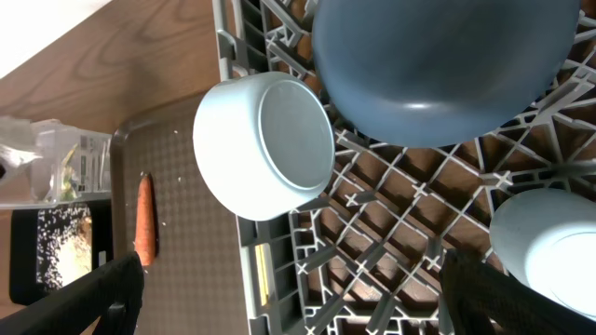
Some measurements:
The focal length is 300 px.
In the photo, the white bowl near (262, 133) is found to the left of the gripper.
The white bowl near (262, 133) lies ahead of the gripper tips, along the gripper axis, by 106 mm.
